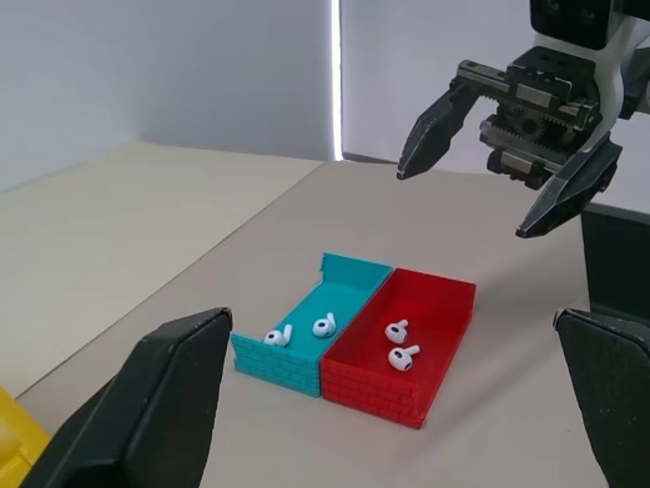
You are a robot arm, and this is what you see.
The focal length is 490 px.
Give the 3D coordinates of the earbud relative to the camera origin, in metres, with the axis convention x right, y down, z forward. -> (0.038, 0.040, 0.347)
